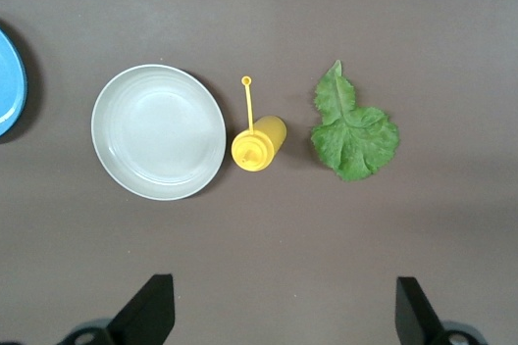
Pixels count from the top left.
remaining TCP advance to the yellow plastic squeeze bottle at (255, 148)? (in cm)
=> 25.1
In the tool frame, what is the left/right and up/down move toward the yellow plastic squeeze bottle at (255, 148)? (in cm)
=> 4.9 left; 3.0 up
